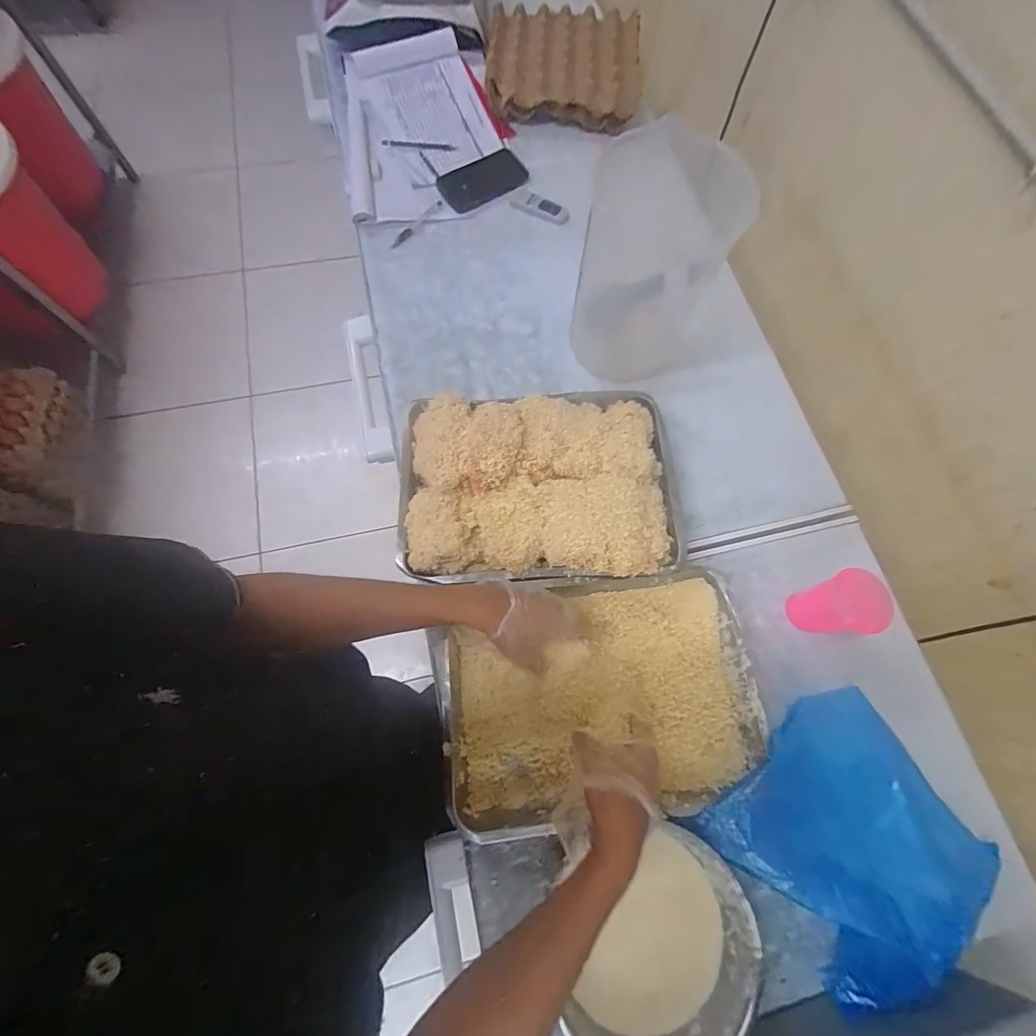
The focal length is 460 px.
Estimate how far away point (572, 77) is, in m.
0.907
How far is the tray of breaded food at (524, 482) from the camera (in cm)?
63.6
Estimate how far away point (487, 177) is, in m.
0.872
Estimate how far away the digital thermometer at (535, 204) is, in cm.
85.6
